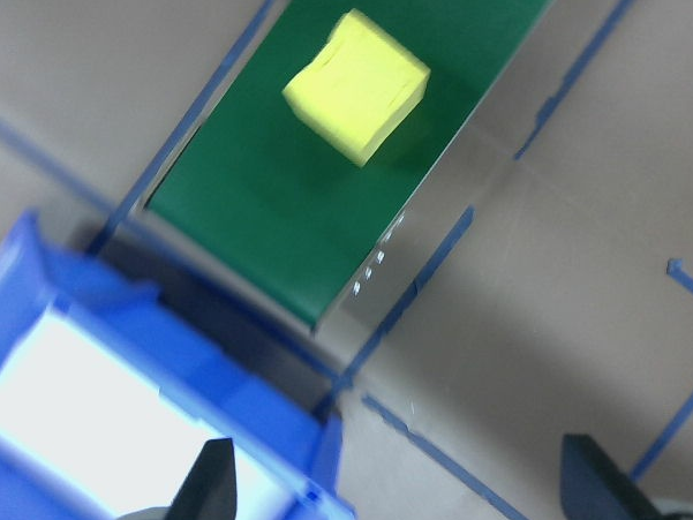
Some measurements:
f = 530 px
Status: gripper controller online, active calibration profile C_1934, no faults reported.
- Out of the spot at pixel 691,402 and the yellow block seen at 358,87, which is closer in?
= yellow block seen at 358,87
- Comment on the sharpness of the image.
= Somewhat blurry, especially at the lower left
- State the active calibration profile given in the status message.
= C_1934
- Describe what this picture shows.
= A yellow block sits on a green surface above a grey tabletop marked with blue lines, with part of a blue bin at the lower left and dark gripper tips at the bottom edge.
